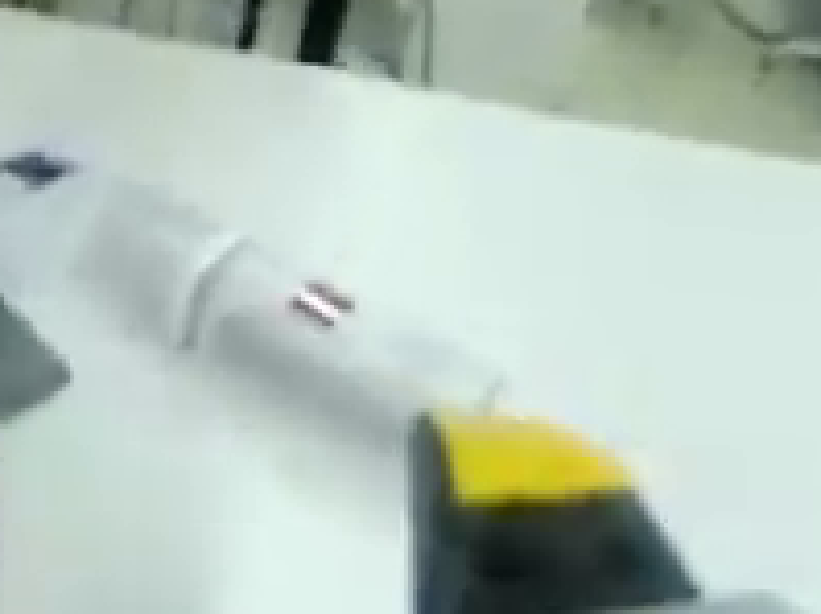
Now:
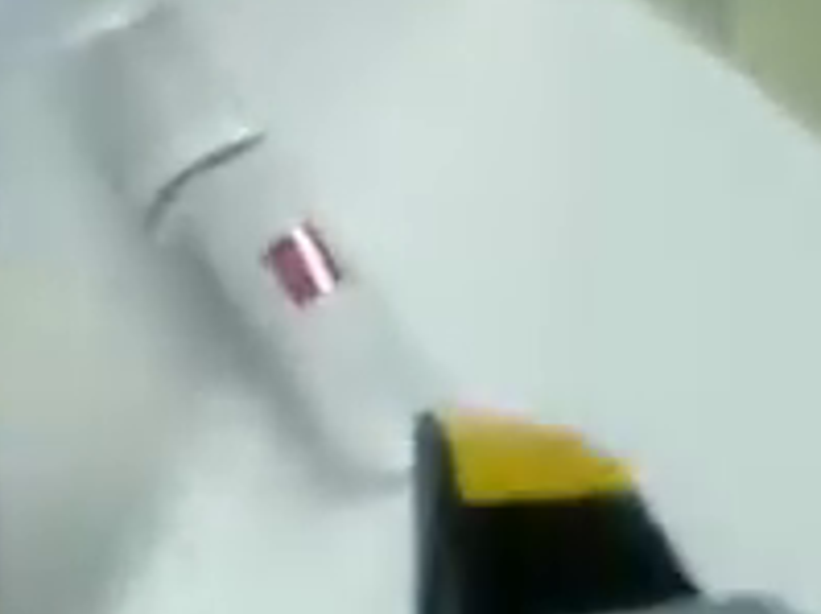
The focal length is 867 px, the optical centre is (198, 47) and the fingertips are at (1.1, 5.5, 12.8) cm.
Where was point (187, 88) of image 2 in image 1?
[184, 231]
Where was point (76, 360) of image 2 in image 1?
[167, 473]
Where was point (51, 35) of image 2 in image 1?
[55, 241]
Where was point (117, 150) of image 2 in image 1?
[145, 301]
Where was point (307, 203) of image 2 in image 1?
[309, 275]
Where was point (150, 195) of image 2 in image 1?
[184, 310]
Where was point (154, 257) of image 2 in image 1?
[205, 362]
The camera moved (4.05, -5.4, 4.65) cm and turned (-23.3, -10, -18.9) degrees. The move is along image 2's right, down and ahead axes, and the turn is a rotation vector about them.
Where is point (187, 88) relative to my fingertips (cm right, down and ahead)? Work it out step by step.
In image 1: (184, 231)
Lens distortion: small
Corrected for the turn = (184, 231) rotated by (23.3, 10, 18.9) degrees = (335, -110)
Parallax in y = -110 - 88 = -198 px
Pixels from centre = -110 - 47 = -157 px
Depth = (focal length · move down - pixels from centre · move ahead) / parallax = (867 · (-5.4) - (-157) · 4.65) / (-198) = (-4681.8 - (-730.05)) / (-198) = -3951.75 / (-198) = 20.0 cm
Right of the camera = (x - centre x) · depth / focal length = (187 - 198) · 20.0 / 867 = -0.3 cm
Down from the camera = (y - centre y) · depth / focal length = (88 - 47) · 20.0 / 867 = 0.9 cm
Offset = (right, down, depth) - fingertips = (-0.3, 0.9, 20.0) - (1.1, 5.5, 12.8) = (-1.4, -4.6, 7.2) cm
Would closing now pinch that exact spot? no
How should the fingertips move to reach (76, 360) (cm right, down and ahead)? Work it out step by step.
In image 1: (167, 473)
Lens distortion: noticeable, but triangulation still works here
Corrected for the turn = (167, 473) rotated by (23.3, 10, 18.9) degrees = (245, 90)
Parallax in y = 90 - 360 = -270 px
Pixels from centre = 90 - 47 = 43 px
Depth = (focal length · move down - pixels from centre · move ahead) / parallax = (867 · (-5.4) - 43 · 4.65) / (-270) = (-4681.8 - 199.95) / (-270) = -4881.75 / (-270) = 18.1 cm
Right of the camera ≈ -2.7 cm
Down from the camera ≈ 6.9 cm
Offset = (right, down, depth) - fingertips = (-2.7, 6.9, 18.1) - (1.1, 5.5, 12.8) = (-3.8, 1.4, 5.3) cm
Would closing now pinch that exact spot? no
